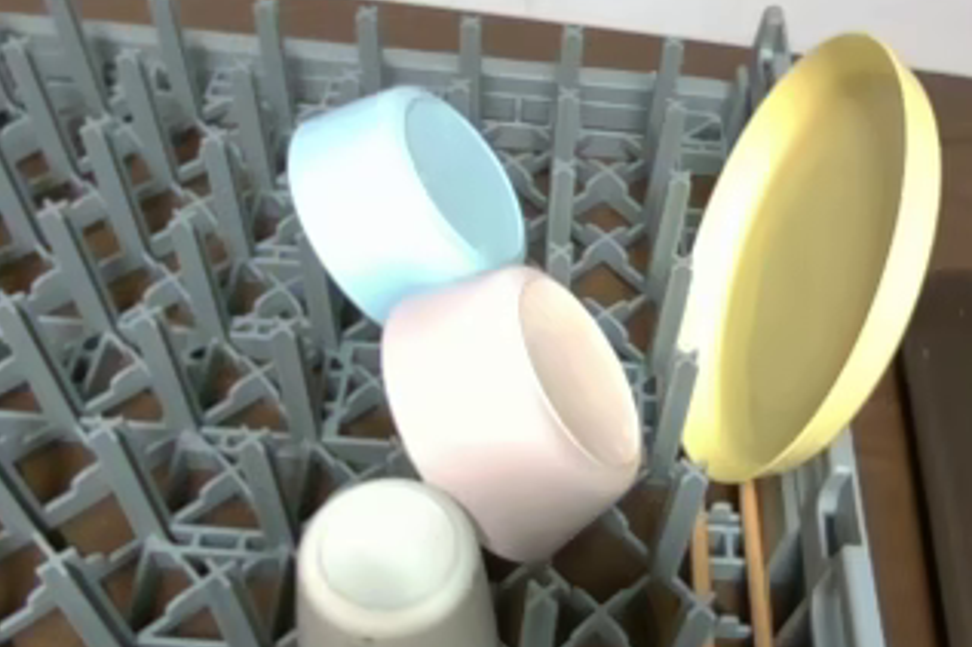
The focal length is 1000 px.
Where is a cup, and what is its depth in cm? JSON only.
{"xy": [516, 418], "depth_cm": 34.7}
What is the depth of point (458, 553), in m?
0.321
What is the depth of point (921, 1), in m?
0.652
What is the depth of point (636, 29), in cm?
68.5
